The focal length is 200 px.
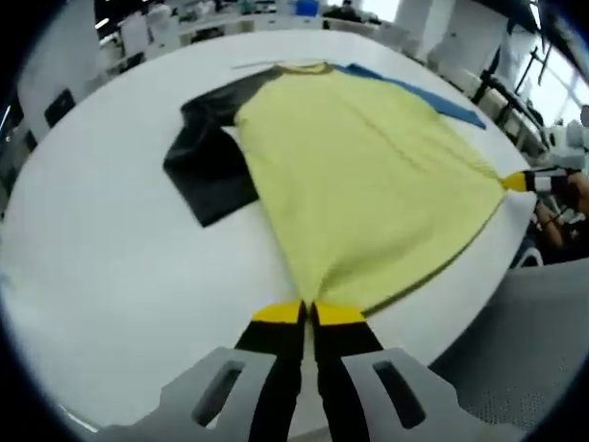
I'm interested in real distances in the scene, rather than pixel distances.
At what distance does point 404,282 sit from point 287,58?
1.690 feet

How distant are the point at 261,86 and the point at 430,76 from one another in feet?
2.082

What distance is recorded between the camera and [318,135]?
0.679 ft

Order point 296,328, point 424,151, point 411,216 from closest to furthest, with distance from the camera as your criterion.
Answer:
point 296,328 → point 411,216 → point 424,151

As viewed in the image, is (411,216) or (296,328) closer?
(296,328)

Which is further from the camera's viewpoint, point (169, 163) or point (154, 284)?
point (169, 163)

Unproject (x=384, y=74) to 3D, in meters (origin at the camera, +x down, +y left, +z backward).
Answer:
(-0.362, -0.219, -0.372)

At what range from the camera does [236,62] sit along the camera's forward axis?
0.362 meters

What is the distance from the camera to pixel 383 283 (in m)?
0.135

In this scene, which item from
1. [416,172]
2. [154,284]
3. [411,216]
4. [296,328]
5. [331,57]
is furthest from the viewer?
[331,57]

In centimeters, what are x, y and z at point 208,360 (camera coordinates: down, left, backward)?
(4.9, 3.1, -5.5)

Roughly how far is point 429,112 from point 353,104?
0.147 m

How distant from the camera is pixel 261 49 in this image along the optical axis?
0.431m

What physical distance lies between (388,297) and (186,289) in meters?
0.152

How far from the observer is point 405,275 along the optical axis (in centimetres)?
13.8

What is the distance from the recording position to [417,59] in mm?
2058

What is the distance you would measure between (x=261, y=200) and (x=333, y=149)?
9.1 cm

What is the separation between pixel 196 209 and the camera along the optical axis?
0.545 feet

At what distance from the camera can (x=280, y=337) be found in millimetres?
76

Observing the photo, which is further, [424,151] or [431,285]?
[424,151]

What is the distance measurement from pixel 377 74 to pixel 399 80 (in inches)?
3.07

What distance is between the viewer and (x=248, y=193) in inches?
6.90

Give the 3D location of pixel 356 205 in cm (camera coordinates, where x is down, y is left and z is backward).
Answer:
(-1.3, -5.1, -16.1)
